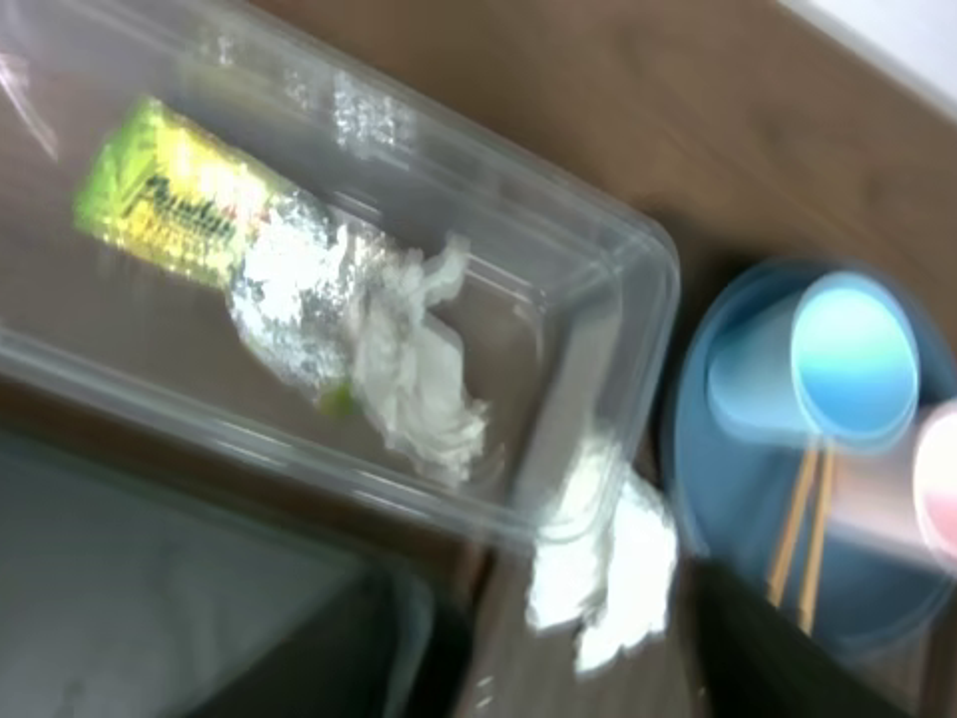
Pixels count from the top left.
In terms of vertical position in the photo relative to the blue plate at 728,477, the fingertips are further down.
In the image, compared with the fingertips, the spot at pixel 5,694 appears lower.
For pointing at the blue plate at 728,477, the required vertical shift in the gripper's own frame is down.
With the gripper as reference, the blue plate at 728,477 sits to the right.
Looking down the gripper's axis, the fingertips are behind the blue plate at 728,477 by 22.7 cm.
